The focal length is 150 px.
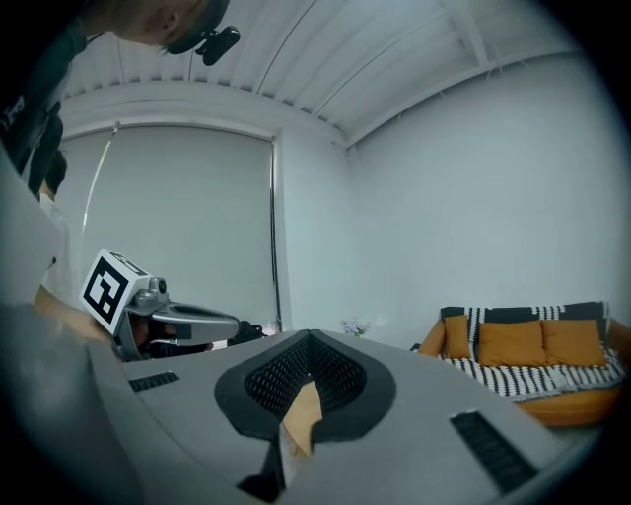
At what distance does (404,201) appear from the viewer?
1.349 metres

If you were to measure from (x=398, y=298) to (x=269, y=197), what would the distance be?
1694 millimetres

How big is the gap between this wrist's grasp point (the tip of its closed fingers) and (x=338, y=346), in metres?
0.034

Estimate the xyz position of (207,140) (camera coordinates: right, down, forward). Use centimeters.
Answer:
(-101.6, -113.0, 106.1)

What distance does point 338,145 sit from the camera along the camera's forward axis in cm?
175.6

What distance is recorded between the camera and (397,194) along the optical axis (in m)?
1.400

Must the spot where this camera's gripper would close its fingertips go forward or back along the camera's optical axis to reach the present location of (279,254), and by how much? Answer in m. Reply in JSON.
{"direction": "forward", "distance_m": 1.186}

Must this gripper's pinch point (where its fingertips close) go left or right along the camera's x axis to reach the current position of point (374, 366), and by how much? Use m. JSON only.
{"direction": "right", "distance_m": 0.038}

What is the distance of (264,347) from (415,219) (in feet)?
5.394

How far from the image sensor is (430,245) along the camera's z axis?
3.848 feet

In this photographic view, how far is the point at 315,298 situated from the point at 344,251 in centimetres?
59.7

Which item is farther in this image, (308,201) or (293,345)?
(308,201)

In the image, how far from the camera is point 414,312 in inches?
50.37

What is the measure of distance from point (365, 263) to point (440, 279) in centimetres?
83.5

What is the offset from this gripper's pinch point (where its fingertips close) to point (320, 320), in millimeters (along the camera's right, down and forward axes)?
(92, 533, 1196)

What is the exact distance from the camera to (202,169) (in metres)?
1.048

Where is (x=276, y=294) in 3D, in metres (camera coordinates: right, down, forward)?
(-0.325, 0.356, 1.340)

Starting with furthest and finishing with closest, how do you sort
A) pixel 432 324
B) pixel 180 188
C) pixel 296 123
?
pixel 296 123 → pixel 432 324 → pixel 180 188

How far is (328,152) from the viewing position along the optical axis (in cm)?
162.1

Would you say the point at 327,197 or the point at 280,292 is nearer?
the point at 280,292

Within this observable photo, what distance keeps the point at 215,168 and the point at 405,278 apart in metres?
2.132

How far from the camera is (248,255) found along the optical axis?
49.26 inches

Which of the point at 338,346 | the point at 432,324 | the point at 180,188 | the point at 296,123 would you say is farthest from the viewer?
the point at 296,123

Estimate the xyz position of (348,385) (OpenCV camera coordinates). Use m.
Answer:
(0.020, 0.071, 0.065)

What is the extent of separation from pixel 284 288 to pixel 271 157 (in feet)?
4.592

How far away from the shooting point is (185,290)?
3.061 feet
